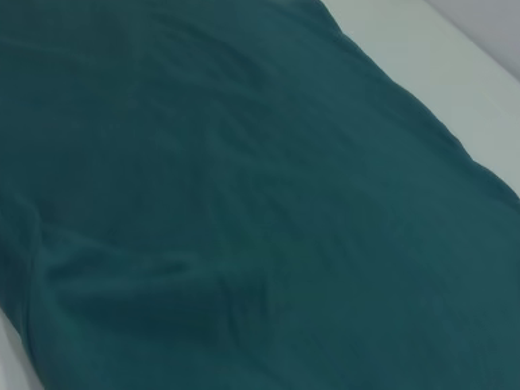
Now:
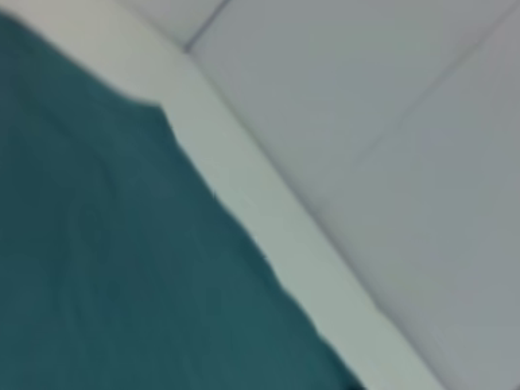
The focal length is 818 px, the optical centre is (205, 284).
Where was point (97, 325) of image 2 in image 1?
out of view
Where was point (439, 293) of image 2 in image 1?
out of view
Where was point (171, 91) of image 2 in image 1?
[410, 46]
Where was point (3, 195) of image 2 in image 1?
[287, 298]
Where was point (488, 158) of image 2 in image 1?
out of view
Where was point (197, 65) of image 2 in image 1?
out of view
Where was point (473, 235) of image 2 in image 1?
out of view
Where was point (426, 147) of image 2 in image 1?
out of view
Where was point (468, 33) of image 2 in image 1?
out of view
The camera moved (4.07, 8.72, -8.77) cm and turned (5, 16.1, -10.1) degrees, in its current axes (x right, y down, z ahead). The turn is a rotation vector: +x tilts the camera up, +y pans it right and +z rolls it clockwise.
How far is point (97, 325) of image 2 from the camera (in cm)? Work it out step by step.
In image 1: out of view, so can't triangulate
Estimated depth ≈ 43.7 cm
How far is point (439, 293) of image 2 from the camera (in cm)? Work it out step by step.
In image 1: out of view, so can't triangulate
Estimated depth ≈ 103.5 cm
